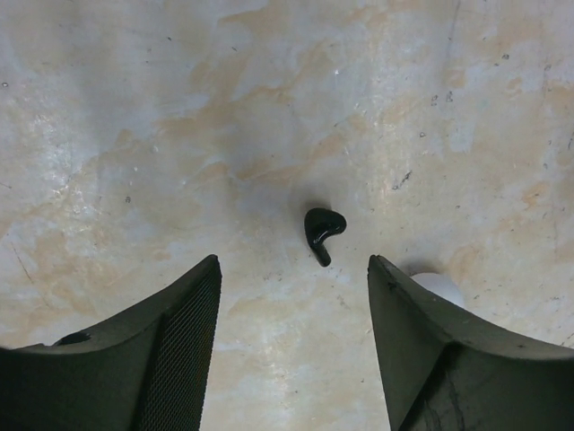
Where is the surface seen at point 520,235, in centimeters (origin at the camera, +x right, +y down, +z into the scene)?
(12.4, 1.1, 20.2)

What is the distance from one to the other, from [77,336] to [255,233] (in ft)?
0.344

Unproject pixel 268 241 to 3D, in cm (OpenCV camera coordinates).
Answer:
(-0.8, 1.2, 18.0)

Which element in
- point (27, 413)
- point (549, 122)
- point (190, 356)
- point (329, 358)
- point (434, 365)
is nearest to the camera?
point (27, 413)

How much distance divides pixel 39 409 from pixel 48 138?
12.6 cm

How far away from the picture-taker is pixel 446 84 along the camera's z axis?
0.534ft

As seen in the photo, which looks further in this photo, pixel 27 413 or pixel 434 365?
pixel 434 365

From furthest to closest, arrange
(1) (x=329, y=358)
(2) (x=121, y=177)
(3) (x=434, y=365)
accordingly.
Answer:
(1) (x=329, y=358) → (2) (x=121, y=177) → (3) (x=434, y=365)

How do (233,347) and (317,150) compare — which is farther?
(233,347)

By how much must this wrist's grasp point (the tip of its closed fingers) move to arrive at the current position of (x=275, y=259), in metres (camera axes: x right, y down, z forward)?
(-0.008, 0.002, 0.035)

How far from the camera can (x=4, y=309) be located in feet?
0.565

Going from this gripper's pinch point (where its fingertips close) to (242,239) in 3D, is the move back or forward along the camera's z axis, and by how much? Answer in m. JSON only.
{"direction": "forward", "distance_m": 0.028}

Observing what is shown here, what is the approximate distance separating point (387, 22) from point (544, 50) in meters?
0.074

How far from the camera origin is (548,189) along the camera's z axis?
0.193 metres

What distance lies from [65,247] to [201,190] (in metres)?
0.063

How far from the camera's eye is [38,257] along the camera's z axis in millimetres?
165

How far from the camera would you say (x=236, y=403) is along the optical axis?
0.218 meters

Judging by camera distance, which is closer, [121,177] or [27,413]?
[27,413]

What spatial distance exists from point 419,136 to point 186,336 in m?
0.128

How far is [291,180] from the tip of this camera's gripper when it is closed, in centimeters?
4.0

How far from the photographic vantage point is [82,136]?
14.9 cm

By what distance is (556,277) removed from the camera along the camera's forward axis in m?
0.219

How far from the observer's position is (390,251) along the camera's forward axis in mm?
193

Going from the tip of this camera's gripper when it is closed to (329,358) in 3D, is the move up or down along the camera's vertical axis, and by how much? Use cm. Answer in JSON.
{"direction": "down", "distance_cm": 6.0}

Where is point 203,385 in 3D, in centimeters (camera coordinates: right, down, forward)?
(-2.6, 5.3, 12.1)

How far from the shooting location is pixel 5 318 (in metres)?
0.174
